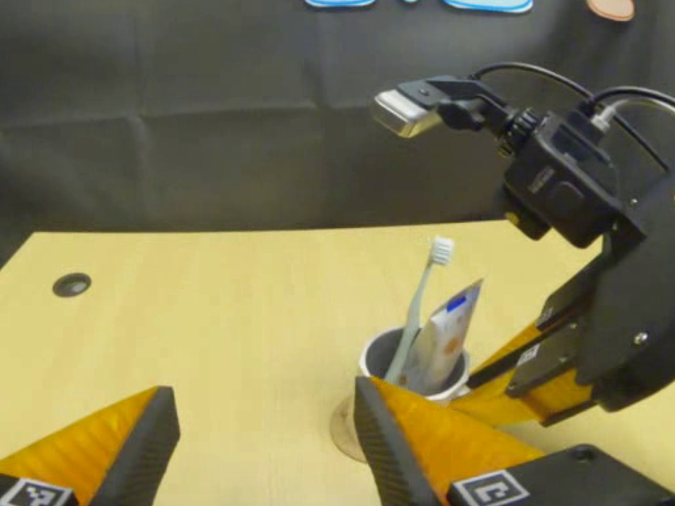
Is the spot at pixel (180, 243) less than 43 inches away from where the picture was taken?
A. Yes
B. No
A. Yes

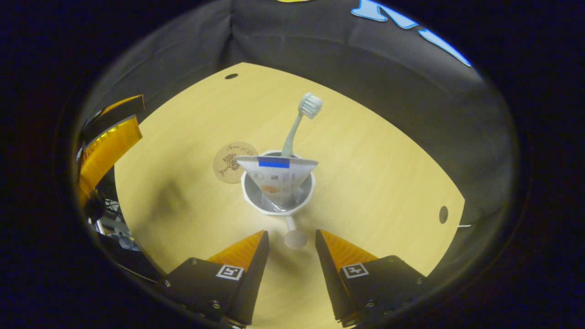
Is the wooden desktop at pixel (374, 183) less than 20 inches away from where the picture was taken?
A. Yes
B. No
A. Yes

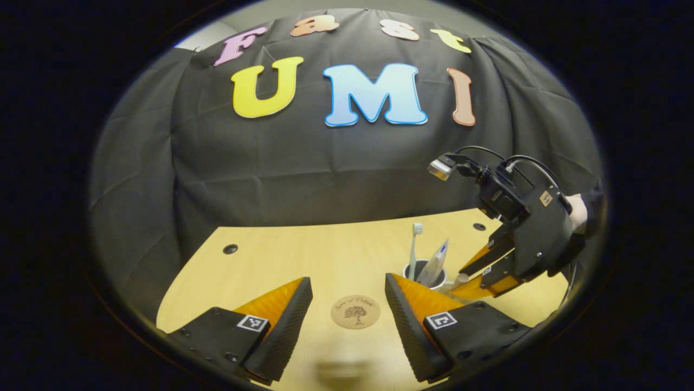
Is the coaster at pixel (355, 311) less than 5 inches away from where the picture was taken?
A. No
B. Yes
A. No

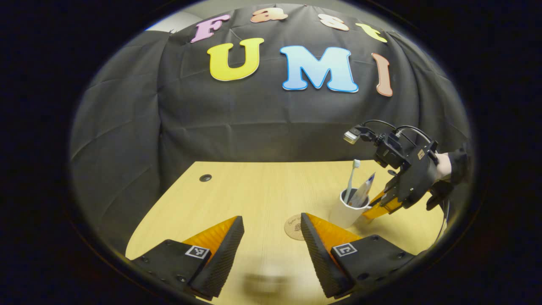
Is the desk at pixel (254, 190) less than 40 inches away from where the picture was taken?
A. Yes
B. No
A. Yes

